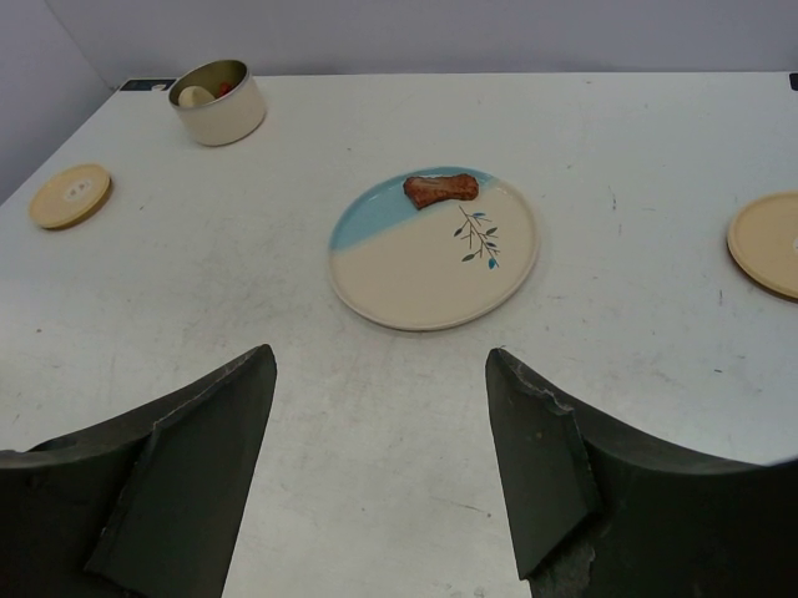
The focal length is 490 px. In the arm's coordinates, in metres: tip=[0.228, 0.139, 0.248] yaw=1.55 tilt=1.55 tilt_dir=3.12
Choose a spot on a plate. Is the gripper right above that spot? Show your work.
Plate: at (424, 267)
Going straight down, the gripper lands at: (463, 537)
Error right in the image ≈ -0.017 m
Error up in the image ≈ 0.238 m
Image right, in the arm's axes = (cos(yaw), sin(yaw)) = (cos(1.55), sin(1.55)) = (0.021, 1.000)
Image up, in the arm's axes = (-sin(yaw), cos(yaw)) = (-1.000, 0.021)
Move = error right × image right + error up × image up = -0.017 × (0.021, 1.000) + 0.238 × (-1.000, 0.021) = (-0.238, -0.012) m
Target = tip + move = (0.228, 0.139) + (-0.238, -0.012) = (-0.010, 0.127) m
Length of the move = √((-0.238)² + (-0.012)²) = 0.238 m
Lined up (within 0.02 m)? 0.238 ≥ 0.02, so no
